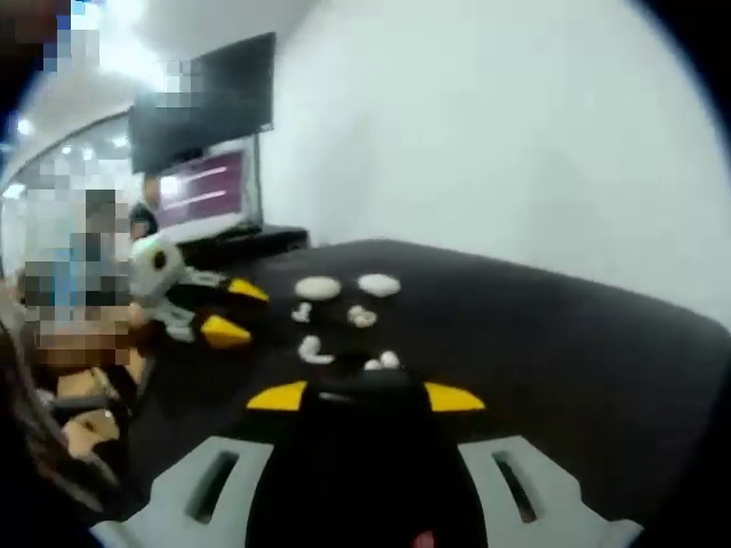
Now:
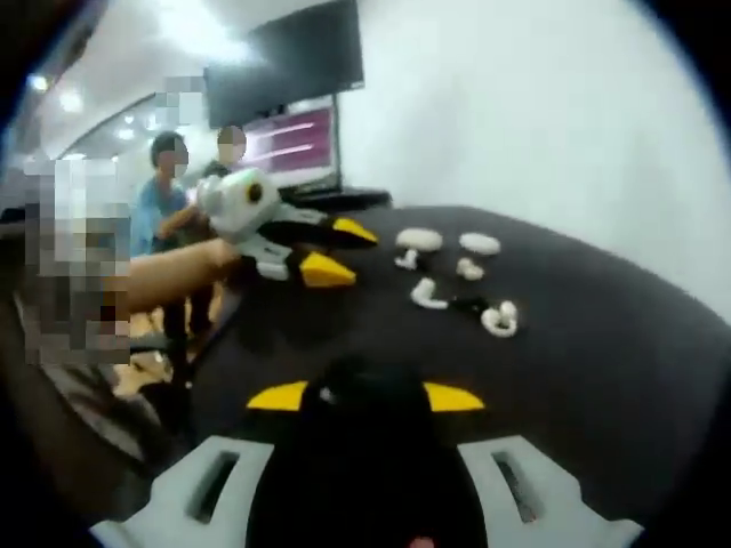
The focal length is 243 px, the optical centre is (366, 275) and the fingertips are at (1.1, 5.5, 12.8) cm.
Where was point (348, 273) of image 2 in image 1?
[244, 333]
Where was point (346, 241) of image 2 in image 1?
[242, 302]
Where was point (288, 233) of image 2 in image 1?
[193, 295]
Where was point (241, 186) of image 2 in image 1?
[148, 253]
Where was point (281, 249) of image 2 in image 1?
[185, 313]
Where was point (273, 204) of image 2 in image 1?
[178, 268]
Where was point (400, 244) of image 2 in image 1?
[298, 296]
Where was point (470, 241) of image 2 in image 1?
[368, 283]
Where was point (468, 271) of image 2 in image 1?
[359, 319]
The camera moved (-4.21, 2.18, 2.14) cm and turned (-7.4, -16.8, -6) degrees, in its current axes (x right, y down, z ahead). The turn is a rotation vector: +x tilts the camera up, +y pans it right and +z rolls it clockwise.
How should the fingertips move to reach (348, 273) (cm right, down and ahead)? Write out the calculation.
In image 1: (244, 333)
Lens distortion: too large to triangulate
Depth by eye: about 21.4 cm
Right of the camera = (x - centre x) * depth / focal length = (348 - 366) * 21.4 / 243 = -1.6 cm
Down from the camera = (y - centre y) * depth / focal length = (273 - 275) * 21.4 / 243 = -0.2 cm
Offset = (right, down, depth) - fingertips = (-1.6, -0.2, 21.4) - (1.1, 5.5, 12.8) = (-2.7, -5.7, 8.6) cm
Between the fingers? no
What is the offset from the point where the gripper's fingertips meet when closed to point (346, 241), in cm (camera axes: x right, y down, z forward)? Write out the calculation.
In image 1: (242, 302)
Lens distortion: too large to triangulate
Depth by eye: about 24.7 cm
Right of the camera = (x - centre x) * depth / focal length = (346 - 366) * 24.7 / 243 = -2.0 cm
Down from the camera = (y - centre y) * depth / focal length = (241 - 275) * 24.7 / 243 = -3.5 cm
Offset = (right, down, depth) - fingertips = (-2.0, -3.5, 24.7) - (1.1, 5.5, 12.8) = (-3.1, -9.0, 11.9) cm
Between the fingers? no
